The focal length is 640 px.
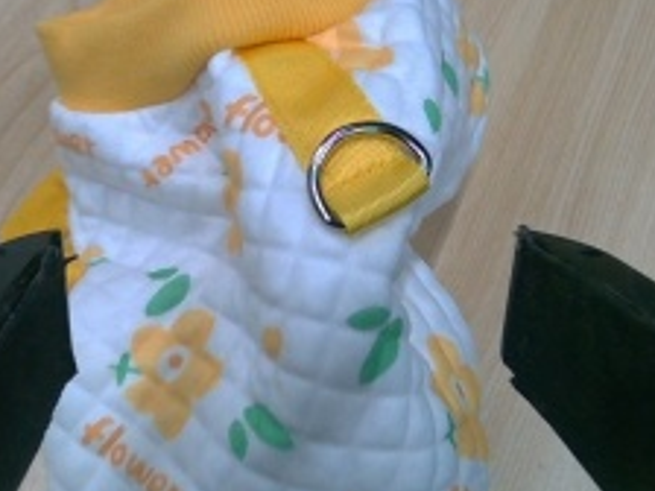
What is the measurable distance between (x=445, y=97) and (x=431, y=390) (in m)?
0.065

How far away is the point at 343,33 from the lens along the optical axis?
5.98 inches

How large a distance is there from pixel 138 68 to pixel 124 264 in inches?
2.05

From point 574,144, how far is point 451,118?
0.355 ft

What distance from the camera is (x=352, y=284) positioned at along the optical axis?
0.124 metres

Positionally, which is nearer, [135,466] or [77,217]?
[135,466]

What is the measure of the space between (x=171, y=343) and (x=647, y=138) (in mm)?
194

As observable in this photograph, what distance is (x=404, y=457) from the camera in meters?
0.133

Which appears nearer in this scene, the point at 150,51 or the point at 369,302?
the point at 369,302

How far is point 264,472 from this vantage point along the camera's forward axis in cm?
12.9

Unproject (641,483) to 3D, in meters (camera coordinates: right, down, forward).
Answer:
(0.035, 0.027, 0.080)

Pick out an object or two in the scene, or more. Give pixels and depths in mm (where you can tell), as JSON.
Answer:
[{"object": "metal d-ring", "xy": [369, 170]}, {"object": "garment", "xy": [264, 322], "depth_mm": 130}]

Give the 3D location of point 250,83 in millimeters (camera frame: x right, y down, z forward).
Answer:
(-18, -36, 140)

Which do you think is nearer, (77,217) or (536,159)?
(77,217)

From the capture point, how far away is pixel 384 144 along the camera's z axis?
0.430ft

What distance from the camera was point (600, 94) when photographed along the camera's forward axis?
25.6cm

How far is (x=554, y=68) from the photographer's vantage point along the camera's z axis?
25.6cm

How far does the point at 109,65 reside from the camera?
15.5cm
